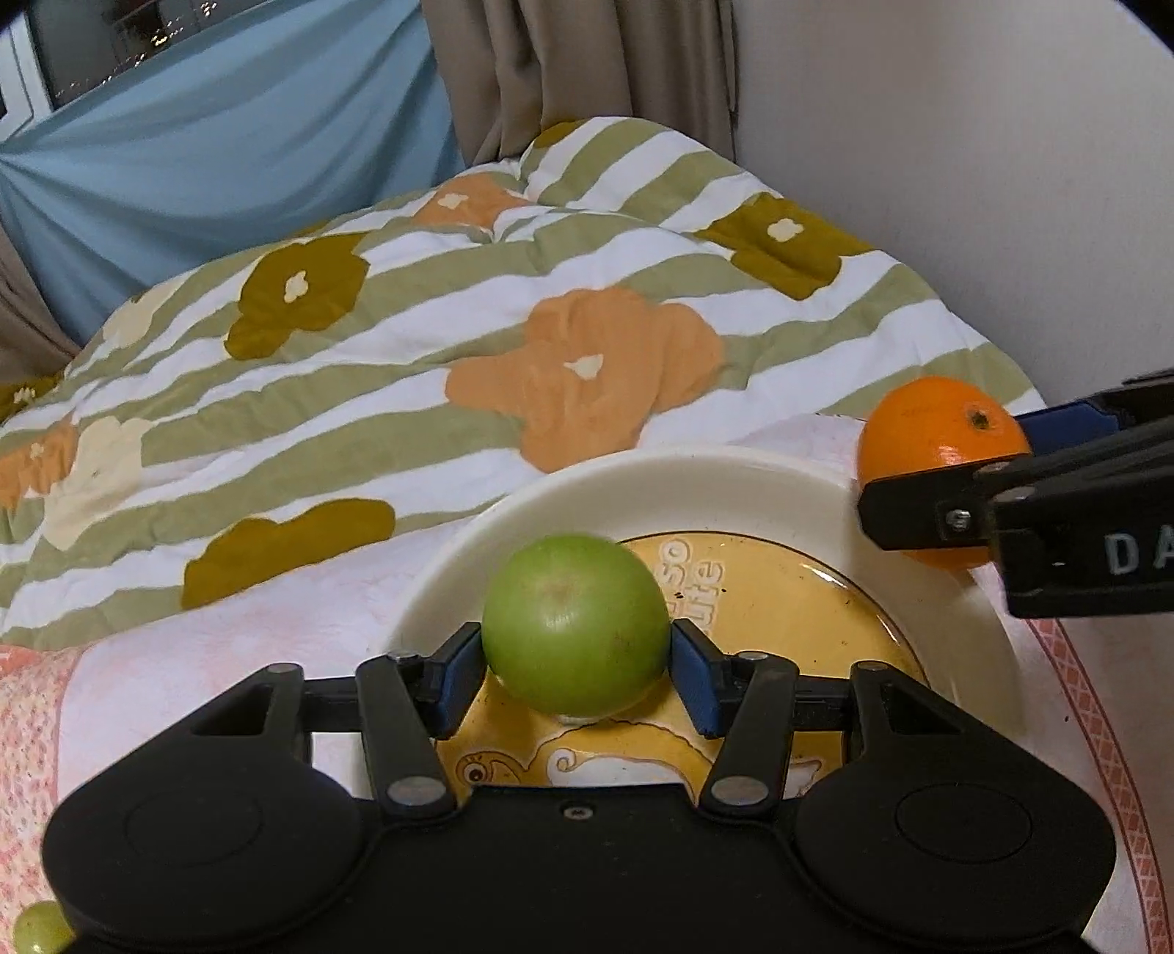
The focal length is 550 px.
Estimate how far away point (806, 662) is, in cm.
16.2
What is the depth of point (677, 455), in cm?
18.3
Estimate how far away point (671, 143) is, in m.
0.75
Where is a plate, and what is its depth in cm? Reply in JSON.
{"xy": [756, 548], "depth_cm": 18.5}
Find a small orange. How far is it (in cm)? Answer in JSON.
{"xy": [931, 422], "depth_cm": 12.2}
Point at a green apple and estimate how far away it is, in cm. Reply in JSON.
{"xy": [577, 617], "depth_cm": 12.6}
